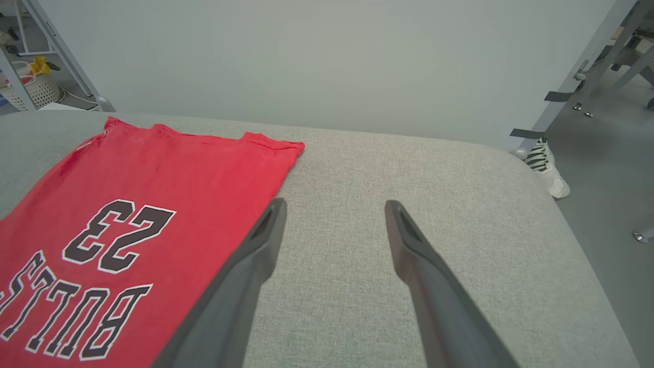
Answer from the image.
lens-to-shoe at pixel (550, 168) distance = 26.2 inches.
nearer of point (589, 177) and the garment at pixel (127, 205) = The garment at pixel (127, 205).
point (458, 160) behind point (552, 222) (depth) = 2.7 inches.
